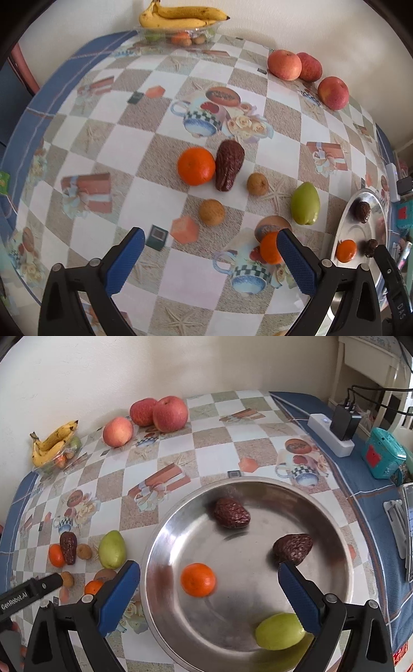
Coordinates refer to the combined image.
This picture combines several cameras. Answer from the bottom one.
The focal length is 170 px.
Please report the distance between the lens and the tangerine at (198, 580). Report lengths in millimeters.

160 mm

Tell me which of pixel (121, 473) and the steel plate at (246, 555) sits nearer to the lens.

The steel plate at (246, 555)

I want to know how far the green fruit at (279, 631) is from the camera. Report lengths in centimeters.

11.5 cm

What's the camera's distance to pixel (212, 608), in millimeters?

166 mm

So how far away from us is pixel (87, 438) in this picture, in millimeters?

429 mm

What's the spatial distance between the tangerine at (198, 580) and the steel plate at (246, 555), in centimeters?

6.7 cm

